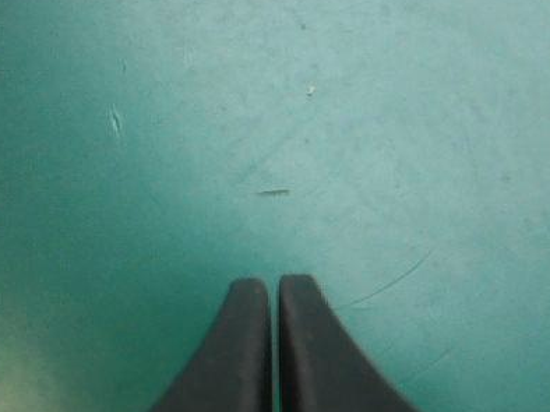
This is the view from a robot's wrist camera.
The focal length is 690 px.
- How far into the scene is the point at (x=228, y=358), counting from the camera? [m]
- Approximately 0.091 metres.
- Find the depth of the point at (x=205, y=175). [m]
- 0.201 metres.
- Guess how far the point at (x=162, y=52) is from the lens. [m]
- Roughly 0.204 metres from the viewpoint.
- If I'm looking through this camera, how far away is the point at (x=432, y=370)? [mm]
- Close to 198 millimetres.
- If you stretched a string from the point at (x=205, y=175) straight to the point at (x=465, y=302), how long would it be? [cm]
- 8.2 centimetres or so.
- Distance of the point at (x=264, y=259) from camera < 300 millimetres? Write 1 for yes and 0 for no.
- 1
